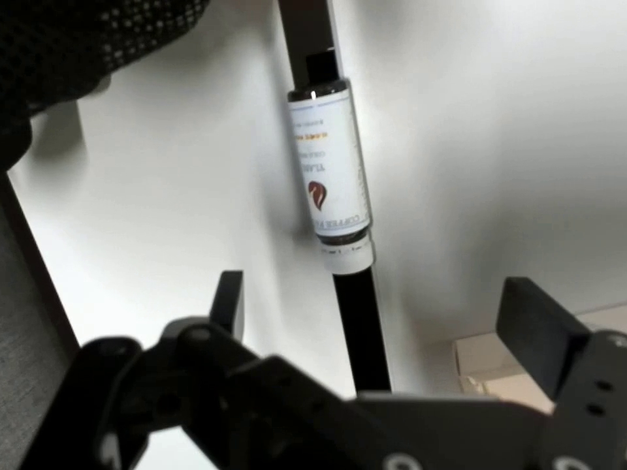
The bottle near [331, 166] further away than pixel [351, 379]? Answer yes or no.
no
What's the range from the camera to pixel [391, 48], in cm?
Approximately 18.5 centimetres.
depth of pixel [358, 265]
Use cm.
It's roughly 20.9 centimetres from the lens.
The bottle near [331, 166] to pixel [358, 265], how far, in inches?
Somewhere around 1.8 inches.
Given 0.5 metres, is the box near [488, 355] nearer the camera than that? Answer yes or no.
yes
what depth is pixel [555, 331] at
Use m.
It's about 0.132 metres away.
